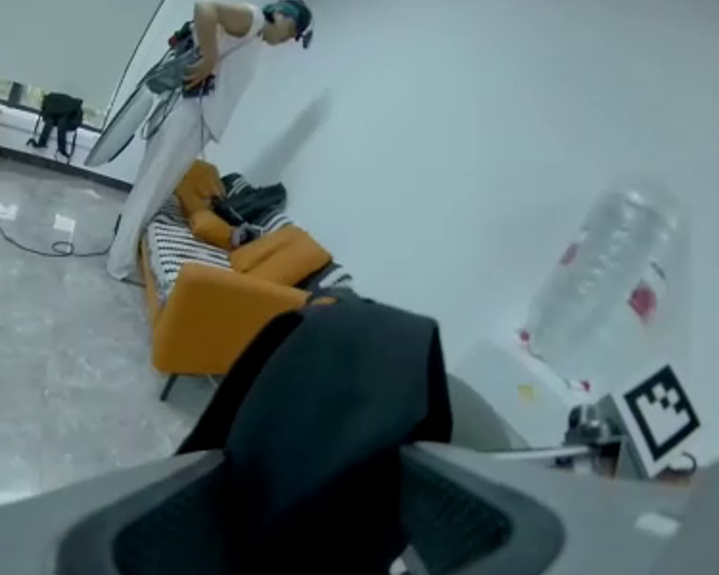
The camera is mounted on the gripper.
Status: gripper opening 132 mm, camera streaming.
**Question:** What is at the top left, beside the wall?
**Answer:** It is a person in light clothing wearing a dark cap or headgear.

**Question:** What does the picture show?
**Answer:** A gripper holds dark cloth in a room where a person in white stands by an orange sofa with striped fabric on it, near a large clear plastic bottle.

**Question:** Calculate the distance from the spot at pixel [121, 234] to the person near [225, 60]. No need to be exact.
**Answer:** 925 mm

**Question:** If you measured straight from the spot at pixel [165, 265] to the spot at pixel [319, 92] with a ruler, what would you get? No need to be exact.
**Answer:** 1460 mm

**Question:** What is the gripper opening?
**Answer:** 132 mm

